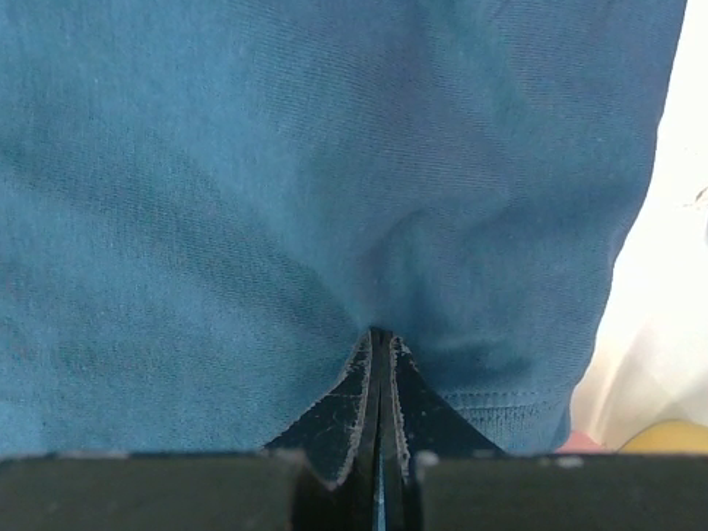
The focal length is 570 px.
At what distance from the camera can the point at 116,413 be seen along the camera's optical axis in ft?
0.455

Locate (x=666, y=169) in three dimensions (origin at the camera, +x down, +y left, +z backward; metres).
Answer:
(-0.029, -0.095, -0.167)

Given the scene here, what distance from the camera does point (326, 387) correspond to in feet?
0.499

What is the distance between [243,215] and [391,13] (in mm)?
57

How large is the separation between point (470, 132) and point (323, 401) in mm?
78

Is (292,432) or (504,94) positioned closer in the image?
(292,432)

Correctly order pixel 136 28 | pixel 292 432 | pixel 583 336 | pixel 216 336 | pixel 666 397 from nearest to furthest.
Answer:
pixel 292 432
pixel 136 28
pixel 216 336
pixel 583 336
pixel 666 397

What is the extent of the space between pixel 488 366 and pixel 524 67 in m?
0.079

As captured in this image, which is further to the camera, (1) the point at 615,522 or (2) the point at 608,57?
(2) the point at 608,57

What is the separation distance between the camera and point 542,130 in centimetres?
14.3

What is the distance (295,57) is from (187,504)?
0.356 ft

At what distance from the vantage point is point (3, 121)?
0.381 feet

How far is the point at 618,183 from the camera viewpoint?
0.494 ft

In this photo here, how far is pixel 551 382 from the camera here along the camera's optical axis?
6.39 inches

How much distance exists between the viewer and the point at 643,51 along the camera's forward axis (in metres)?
0.146

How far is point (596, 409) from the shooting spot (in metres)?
0.191

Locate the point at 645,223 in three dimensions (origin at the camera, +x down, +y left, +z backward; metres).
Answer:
(-0.013, -0.090, -0.171)

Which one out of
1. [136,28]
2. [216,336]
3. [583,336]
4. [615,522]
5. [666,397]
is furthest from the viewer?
[666,397]

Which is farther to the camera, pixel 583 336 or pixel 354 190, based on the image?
pixel 583 336

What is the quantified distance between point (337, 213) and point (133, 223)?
0.149ft

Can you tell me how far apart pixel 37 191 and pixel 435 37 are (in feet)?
0.307

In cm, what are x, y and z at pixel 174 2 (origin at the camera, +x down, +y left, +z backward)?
(-5.2, 3.6, -11.5)

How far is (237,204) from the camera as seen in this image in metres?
0.132
